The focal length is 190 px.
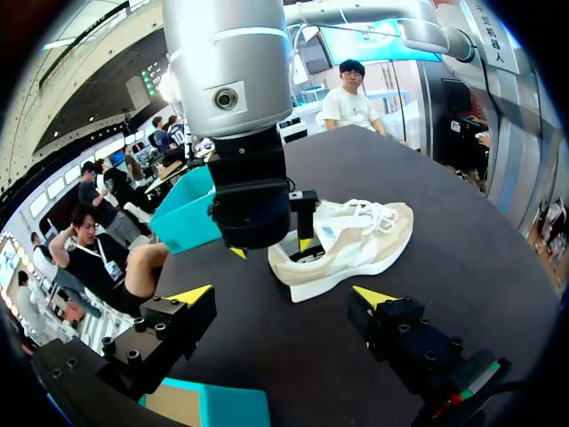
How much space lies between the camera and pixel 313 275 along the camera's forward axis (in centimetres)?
27.3

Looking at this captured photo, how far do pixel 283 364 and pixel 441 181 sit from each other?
0.589 meters

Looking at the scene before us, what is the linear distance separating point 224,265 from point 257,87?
0.411 meters

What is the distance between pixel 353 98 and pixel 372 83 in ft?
9.407

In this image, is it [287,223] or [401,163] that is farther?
[401,163]

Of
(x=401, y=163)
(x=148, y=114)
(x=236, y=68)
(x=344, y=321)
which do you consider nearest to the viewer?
(x=236, y=68)

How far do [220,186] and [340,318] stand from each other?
10.14 inches

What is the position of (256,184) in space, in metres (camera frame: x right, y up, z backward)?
(-0.023, 0.029, -0.164)

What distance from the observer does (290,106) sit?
0.439 feet

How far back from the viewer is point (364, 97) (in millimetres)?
1225

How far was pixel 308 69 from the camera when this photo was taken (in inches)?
180.63

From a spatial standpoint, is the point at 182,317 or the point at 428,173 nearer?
the point at 182,317

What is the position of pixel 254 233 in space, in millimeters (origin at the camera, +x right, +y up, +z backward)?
(-22, -12, -143)

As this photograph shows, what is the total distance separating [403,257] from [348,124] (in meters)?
1.346

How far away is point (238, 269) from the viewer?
0.412 meters

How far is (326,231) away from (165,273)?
50.2cm

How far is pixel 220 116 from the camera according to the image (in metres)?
0.111

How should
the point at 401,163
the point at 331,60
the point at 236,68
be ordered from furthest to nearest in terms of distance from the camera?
the point at 331,60 > the point at 401,163 > the point at 236,68

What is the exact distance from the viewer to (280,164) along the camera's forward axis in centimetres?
16.0

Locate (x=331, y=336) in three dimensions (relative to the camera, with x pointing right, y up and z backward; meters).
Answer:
(0.074, -0.182, -0.240)

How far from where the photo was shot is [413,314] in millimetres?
60

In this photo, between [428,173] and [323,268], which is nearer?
[323,268]

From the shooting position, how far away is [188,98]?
0.103 metres
